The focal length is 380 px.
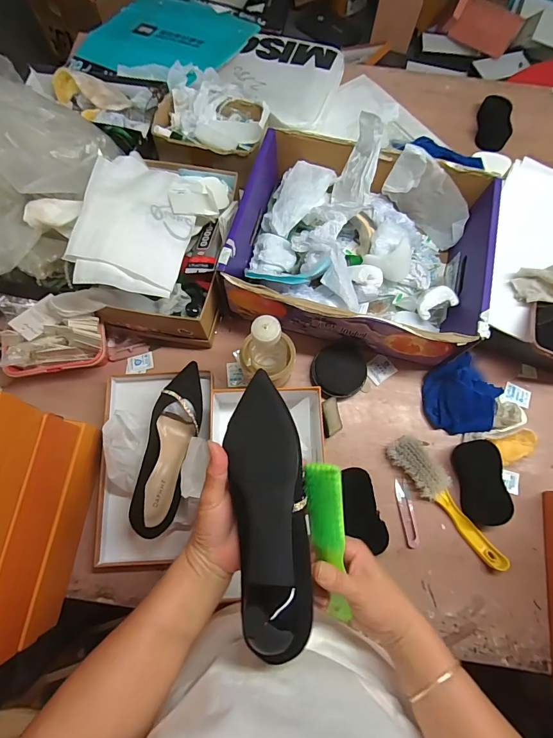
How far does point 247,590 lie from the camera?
327 mm

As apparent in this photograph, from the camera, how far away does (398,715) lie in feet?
1.165

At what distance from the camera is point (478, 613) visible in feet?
1.836

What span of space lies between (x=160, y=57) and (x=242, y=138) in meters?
0.402

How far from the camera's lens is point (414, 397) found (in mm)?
664

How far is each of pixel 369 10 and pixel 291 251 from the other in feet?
6.713

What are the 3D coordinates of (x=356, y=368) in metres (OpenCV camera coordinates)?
(0.133, -0.002, 0.626)

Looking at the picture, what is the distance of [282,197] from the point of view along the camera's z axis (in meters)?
0.680

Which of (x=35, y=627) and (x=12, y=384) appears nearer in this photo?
(x=35, y=627)

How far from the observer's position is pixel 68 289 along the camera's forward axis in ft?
1.942

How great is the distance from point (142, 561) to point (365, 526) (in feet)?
1.129

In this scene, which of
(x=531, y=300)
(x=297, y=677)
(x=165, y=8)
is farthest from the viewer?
(x=165, y=8)

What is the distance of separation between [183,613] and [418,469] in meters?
0.406

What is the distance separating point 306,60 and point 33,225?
2.332 ft

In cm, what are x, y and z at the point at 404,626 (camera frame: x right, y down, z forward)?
(12.1, 24.4, 35.5)

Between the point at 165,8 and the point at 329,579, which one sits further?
the point at 165,8

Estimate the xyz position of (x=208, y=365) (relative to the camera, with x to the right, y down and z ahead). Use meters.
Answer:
(-0.123, -0.006, 0.678)

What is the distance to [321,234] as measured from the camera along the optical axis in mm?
662

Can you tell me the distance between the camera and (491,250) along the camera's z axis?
22.55 inches

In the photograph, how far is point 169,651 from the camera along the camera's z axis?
0.327 m

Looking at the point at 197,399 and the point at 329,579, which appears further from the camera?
the point at 197,399

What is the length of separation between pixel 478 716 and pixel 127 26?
1.368m

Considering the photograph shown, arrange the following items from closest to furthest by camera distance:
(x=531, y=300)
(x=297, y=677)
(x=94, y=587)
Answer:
(x=297, y=677), (x=94, y=587), (x=531, y=300)
